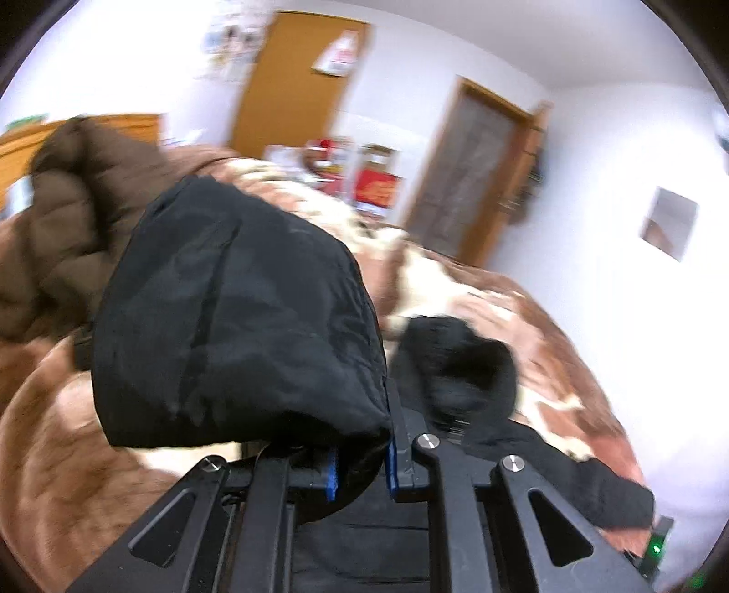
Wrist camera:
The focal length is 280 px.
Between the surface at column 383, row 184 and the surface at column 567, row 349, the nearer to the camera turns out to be the surface at column 567, row 349.
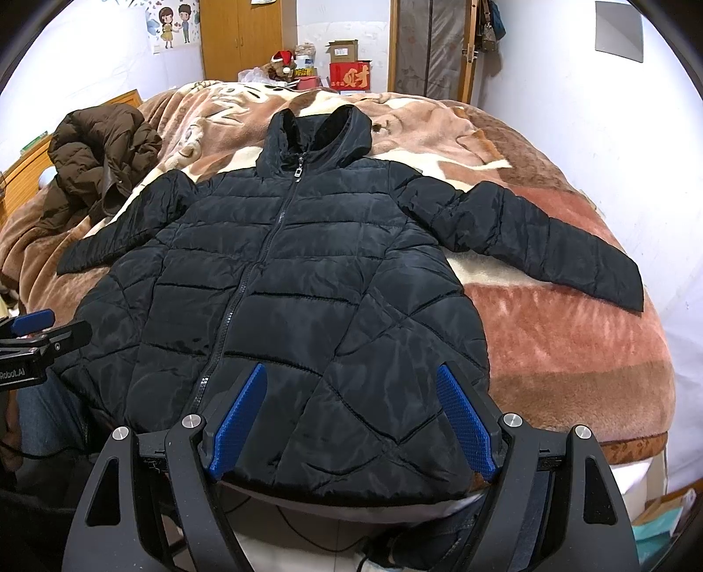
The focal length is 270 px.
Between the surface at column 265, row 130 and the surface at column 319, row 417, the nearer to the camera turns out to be the surface at column 319, row 417.
